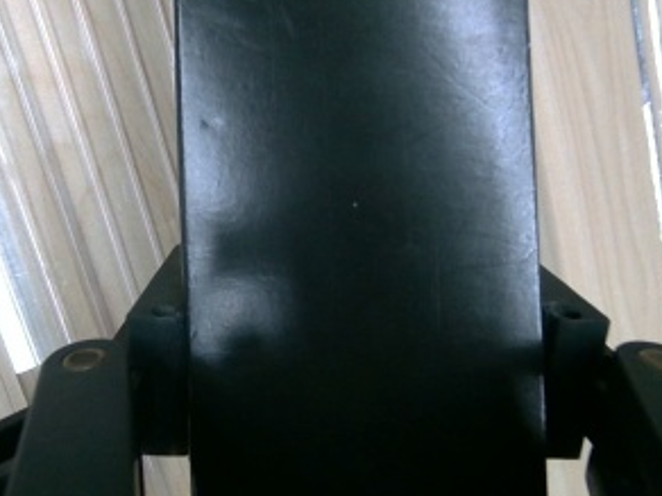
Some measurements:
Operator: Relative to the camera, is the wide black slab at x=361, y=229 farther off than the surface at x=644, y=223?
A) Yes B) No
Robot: B
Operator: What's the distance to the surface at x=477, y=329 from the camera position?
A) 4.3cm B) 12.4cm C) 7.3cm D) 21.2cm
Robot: C
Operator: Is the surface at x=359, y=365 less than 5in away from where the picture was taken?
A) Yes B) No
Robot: A
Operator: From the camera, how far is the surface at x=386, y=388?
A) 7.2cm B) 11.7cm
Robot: A
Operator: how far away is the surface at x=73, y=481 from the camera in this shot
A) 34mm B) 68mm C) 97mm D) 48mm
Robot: D
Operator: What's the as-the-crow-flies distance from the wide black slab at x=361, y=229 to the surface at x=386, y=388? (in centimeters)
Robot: 2.3cm
